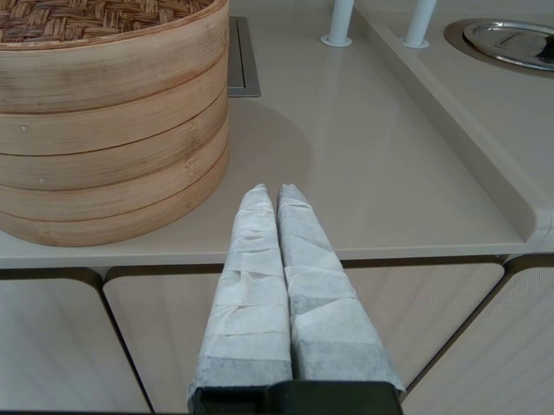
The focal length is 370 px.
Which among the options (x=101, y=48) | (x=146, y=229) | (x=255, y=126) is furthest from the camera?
(x=255, y=126)

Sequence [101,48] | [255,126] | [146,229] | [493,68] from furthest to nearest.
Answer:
1. [493,68]
2. [255,126]
3. [146,229]
4. [101,48]

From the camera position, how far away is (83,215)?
11.54 inches

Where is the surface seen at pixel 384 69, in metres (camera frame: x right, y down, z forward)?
(0.167, -0.217, 0.605)

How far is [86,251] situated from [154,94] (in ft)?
0.51

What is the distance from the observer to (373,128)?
19.12 inches

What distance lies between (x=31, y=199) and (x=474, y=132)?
45.3cm

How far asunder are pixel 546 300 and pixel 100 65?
497 mm

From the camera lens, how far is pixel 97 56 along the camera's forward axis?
0.22 m

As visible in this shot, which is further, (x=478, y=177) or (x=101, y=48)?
(x=478, y=177)

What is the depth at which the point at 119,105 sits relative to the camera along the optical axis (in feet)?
0.81

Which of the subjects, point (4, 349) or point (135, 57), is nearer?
point (135, 57)

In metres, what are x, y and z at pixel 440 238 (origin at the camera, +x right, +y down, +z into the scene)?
(0.152, 0.030, 0.366)

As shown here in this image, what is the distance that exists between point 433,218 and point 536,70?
1.497 feet

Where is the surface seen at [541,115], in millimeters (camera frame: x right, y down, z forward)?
(370, -129, 560)

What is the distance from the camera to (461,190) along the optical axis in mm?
414

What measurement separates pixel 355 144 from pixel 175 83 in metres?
0.26

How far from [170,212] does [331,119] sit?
0.26 metres

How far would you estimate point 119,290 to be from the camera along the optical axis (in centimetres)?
34.9

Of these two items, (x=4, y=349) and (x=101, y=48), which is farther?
(x=4, y=349)

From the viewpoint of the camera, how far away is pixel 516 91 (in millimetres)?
602

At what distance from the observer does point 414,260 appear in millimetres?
372

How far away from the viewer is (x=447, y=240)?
1.202 feet
